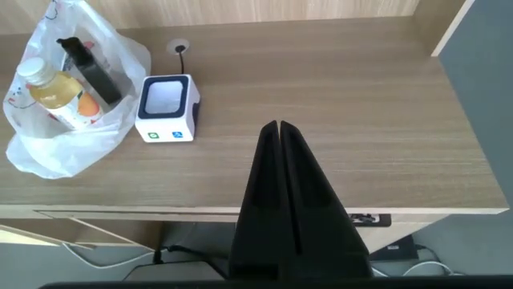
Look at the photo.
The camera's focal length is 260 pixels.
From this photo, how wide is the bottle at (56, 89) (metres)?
Around 0.059 m.

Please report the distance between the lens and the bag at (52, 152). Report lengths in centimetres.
Around 42.7 cm.

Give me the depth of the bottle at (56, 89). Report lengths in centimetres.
Around 38.5 cm.

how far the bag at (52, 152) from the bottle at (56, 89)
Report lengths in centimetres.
Around 11.1 cm.

